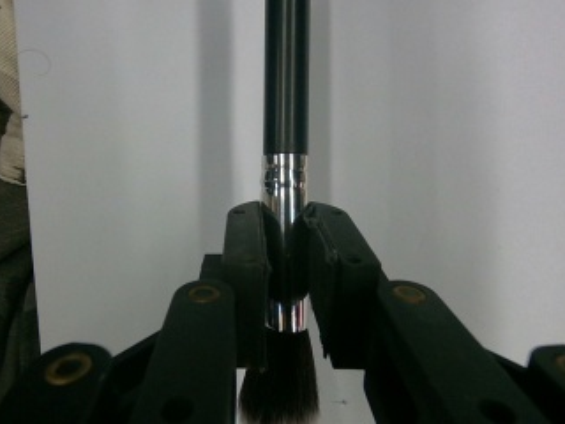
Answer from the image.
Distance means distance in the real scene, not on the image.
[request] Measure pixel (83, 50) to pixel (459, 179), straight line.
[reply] Roughly 15.6 centimeters in a straight line.
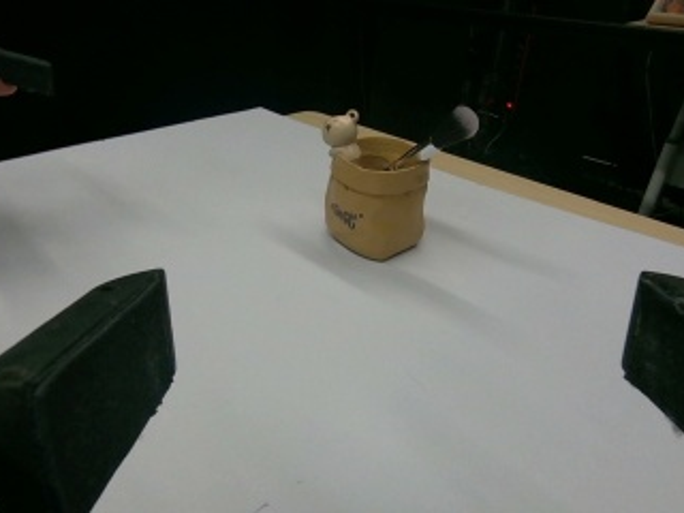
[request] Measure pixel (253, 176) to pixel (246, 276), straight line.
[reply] Roughly 19.1 centimeters in a straight line.
